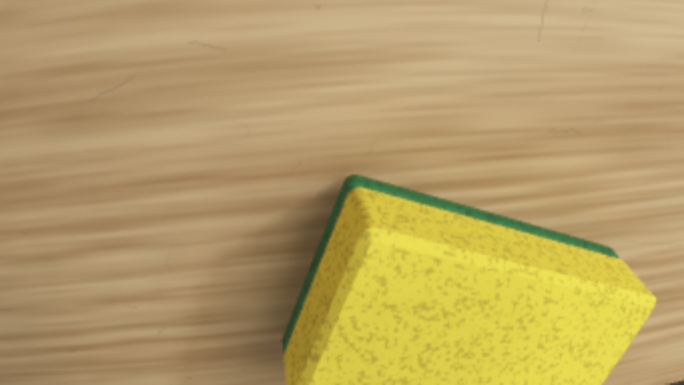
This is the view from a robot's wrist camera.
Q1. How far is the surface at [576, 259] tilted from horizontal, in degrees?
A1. 90°.

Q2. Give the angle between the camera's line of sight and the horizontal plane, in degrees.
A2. 62°.

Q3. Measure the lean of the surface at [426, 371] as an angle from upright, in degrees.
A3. 90°.

